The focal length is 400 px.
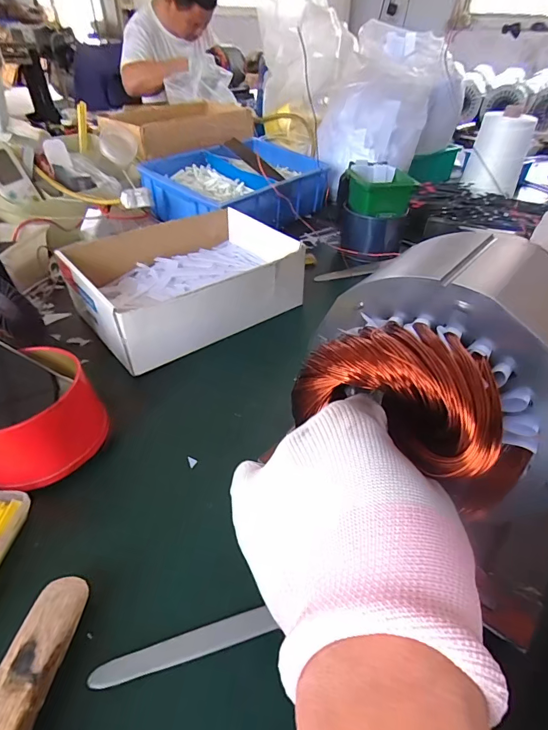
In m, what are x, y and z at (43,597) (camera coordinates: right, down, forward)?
(-0.136, 0.138, 0.236)

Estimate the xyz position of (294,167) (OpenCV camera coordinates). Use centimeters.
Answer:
(4.1, -38.9, 79.9)

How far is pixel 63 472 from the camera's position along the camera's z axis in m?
0.314

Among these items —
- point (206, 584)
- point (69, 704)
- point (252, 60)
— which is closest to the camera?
point (69, 704)

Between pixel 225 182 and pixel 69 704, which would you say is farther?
pixel 225 182

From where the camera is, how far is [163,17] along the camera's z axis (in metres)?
1.820

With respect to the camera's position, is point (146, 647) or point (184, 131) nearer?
point (146, 647)

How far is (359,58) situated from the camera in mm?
837

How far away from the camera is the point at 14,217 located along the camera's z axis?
0.614m

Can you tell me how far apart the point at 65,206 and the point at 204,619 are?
62.9cm

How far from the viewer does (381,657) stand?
0.361 feet

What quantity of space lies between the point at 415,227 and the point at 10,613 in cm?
75.2

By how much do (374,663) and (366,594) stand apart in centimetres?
1.8

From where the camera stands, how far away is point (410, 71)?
0.712m

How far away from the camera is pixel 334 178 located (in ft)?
2.526

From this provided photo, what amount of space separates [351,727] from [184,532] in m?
0.205

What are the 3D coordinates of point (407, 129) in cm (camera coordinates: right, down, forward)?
(25.2, -44.1, 75.3)

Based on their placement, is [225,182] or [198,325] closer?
[198,325]

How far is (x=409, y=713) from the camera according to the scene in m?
0.100

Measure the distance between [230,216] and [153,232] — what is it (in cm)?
11.0

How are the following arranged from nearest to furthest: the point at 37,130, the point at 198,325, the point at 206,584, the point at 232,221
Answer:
the point at 206,584 < the point at 198,325 < the point at 232,221 < the point at 37,130

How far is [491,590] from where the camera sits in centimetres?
22.6

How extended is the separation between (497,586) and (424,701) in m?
0.163
